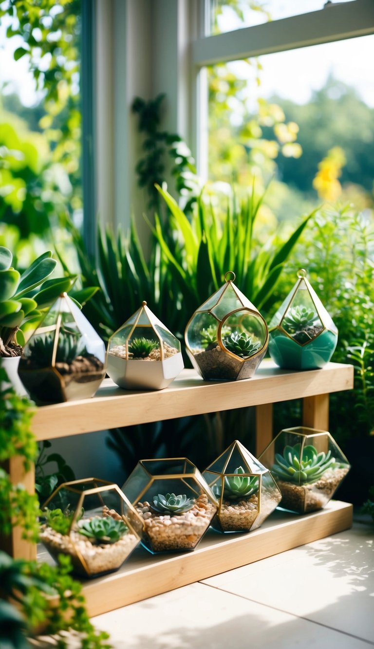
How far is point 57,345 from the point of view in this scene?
4.24 feet

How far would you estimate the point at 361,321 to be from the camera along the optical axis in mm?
1977

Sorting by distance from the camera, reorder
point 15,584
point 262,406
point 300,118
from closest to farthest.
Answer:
point 15,584 → point 262,406 → point 300,118

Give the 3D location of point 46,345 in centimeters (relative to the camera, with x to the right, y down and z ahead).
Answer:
(-28, 4, 129)

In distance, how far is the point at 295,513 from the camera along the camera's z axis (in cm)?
177

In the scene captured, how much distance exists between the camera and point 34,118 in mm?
2441

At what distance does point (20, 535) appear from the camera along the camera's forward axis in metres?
1.23

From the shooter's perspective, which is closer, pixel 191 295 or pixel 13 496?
pixel 13 496

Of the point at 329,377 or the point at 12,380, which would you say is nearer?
the point at 12,380

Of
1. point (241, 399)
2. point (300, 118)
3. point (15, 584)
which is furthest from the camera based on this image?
point (300, 118)

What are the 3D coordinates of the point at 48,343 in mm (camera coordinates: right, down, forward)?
(-273, 36, 1291)

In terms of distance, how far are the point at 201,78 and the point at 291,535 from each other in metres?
1.80

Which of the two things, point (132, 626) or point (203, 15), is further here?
point (203, 15)

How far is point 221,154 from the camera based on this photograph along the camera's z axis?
8.97ft

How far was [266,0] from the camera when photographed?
2.40 meters

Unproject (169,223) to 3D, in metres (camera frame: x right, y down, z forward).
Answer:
(-0.06, -0.36, 2.33)

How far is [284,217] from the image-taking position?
2.64m

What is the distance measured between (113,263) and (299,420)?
79cm

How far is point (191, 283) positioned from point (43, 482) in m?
0.75

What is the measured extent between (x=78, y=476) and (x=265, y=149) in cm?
146

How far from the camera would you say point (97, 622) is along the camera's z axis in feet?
4.26

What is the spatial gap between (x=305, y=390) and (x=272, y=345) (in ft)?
0.48

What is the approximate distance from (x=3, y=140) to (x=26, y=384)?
1.41 meters
